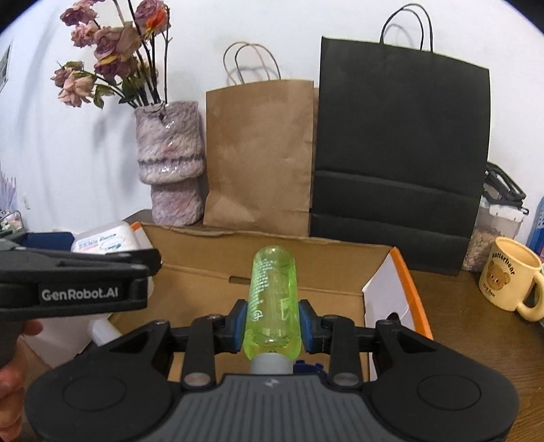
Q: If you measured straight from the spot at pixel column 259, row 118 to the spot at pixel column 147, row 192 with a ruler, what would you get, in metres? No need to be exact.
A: 0.38 m.
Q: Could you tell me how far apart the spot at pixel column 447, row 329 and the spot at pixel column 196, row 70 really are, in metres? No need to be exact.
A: 0.62 m.
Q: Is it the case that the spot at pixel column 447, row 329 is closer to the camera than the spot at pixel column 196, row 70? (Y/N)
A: Y.
